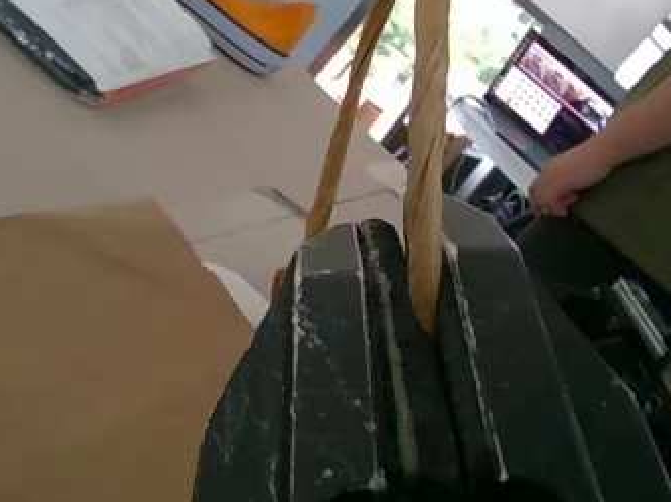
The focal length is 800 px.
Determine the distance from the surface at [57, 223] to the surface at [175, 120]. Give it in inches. 8.5 inches
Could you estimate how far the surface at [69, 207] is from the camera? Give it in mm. 375 millimetres
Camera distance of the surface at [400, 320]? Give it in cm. 7.1 centimetres
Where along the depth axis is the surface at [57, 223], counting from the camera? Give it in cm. 33.2 centimetres
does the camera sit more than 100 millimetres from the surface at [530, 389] No
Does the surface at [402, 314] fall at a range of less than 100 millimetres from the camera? Yes
